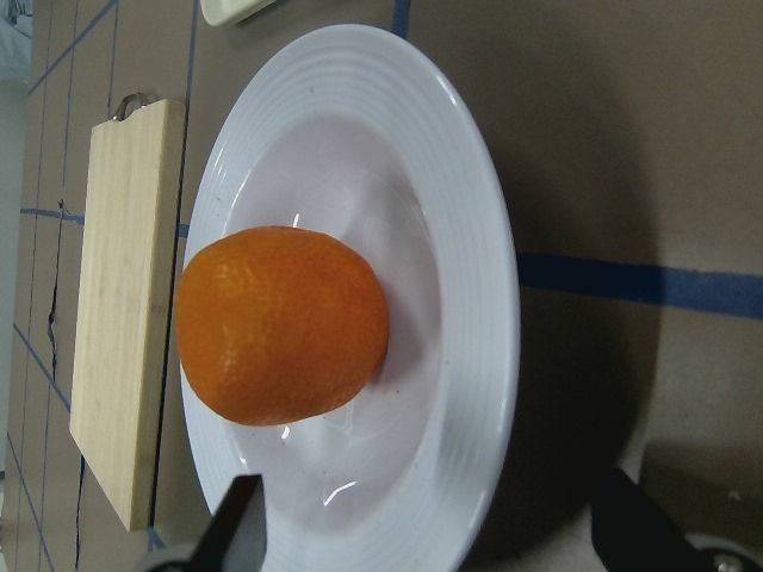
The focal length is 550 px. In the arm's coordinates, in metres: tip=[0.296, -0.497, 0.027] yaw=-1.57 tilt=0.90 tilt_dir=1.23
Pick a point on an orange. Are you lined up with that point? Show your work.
Orange: pixel (281, 318)
Spot straight below the gripper: (424, 485)
Gap right in the picture ≈ -0.030 m
Gap up in the picture ≈ 0.049 m
Picture right, in the arm's axes = (cos(yaw), sin(yaw)) = (cos(-1.57), sin(-1.57)) = (0.001, -1.000)
Picture up, in the arm's axes = (-sin(yaw), cos(yaw)) = (1.000, 0.001)
Move = gap right × picture right + gap up × picture up = -0.030 × (0.001, -1.000) + 0.049 × (1.000, 0.001) = (0.049, 0.030) m
Goal = tip + move = (0.296, -0.497) + (0.049, 0.030) = (0.345, -0.467) m
Distance to move = √(0.049² + 0.030²) = 0.057 m
Lined up (within 0.02 m)? 0.057 ≥ 0.02, so no
